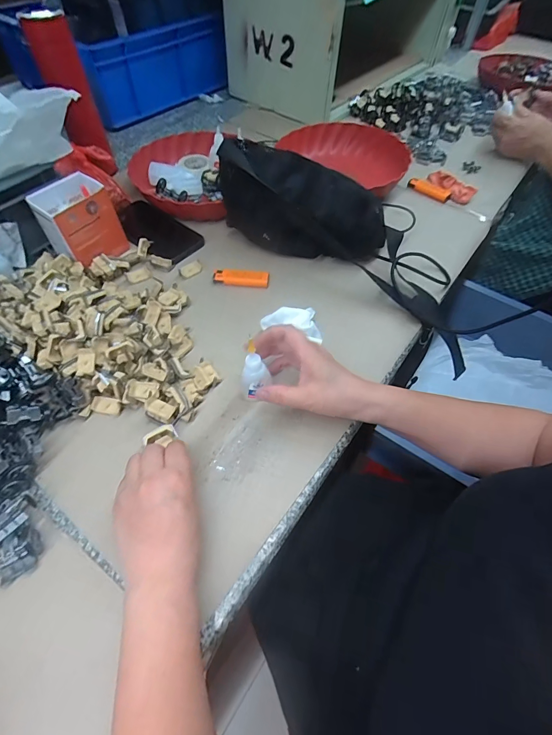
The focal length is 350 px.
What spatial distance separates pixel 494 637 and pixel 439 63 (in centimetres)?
146.7

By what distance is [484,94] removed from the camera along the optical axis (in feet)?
3.081

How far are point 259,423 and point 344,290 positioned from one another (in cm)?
24.3

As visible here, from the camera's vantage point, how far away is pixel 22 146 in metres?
0.437

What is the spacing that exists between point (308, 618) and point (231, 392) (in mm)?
253

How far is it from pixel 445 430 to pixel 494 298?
0.514 meters

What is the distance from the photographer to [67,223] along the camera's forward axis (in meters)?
0.459

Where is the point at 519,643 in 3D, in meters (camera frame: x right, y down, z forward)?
(0.122, 0.138, 0.177)

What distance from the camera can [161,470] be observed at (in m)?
0.292

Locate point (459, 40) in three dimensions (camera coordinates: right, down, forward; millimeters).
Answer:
(613, -1090, 1177)

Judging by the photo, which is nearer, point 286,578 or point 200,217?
point 286,578

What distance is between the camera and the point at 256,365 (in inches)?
14.34

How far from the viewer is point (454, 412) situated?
36.1cm

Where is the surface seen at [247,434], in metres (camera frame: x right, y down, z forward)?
(-0.030, 0.073, 0.383)

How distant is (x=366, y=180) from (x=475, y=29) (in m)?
0.929

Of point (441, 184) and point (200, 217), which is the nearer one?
point (200, 217)

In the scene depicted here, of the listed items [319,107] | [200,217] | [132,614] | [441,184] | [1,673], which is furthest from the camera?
[319,107]

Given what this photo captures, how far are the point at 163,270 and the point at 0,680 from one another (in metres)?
0.473

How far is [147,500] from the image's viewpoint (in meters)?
0.279

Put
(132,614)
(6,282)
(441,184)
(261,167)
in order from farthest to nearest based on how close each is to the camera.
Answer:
(441,184)
(261,167)
(6,282)
(132,614)

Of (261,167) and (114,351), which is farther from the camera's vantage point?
(261,167)

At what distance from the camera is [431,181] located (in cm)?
67.8

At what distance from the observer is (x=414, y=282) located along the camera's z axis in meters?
0.515
